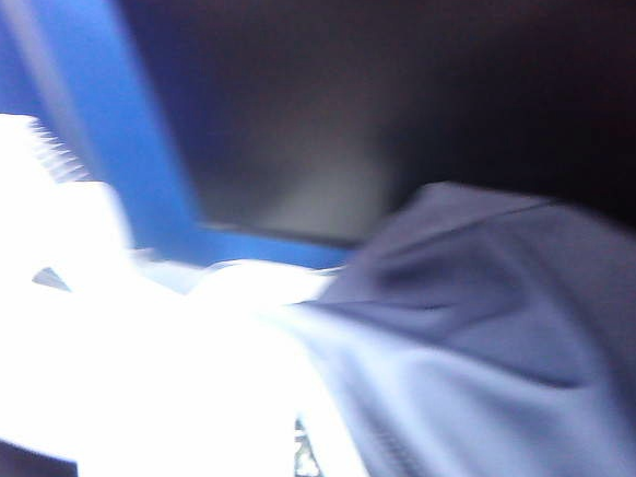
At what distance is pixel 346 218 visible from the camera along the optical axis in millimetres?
375

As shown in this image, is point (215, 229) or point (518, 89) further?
point (215, 229)

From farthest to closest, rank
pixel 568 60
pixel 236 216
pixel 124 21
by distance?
1. pixel 236 216
2. pixel 124 21
3. pixel 568 60

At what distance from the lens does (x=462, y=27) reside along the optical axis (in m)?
0.256

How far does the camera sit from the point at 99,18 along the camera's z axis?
62.3 centimetres

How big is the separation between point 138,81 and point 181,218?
201mm

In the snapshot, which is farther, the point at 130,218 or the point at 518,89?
the point at 130,218

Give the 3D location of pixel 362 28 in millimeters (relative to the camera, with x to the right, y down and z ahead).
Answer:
(25, -119, 283)

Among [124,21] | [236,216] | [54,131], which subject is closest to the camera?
[124,21]

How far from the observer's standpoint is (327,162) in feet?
1.159

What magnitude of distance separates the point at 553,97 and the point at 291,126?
170 mm

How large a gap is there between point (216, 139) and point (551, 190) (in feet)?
0.818

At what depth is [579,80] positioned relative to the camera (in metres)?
0.243

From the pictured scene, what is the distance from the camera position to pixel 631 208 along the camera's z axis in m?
0.264

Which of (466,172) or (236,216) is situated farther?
(236,216)

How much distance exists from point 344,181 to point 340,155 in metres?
0.020

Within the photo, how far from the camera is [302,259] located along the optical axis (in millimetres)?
633

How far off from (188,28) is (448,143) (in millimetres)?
198

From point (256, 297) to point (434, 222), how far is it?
361mm

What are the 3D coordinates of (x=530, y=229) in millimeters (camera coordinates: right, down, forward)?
(116, -5, 271)

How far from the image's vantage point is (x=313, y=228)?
0.403 m

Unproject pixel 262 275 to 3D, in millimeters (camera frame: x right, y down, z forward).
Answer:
(-73, 48, 652)

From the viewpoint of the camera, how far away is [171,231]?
77.8cm
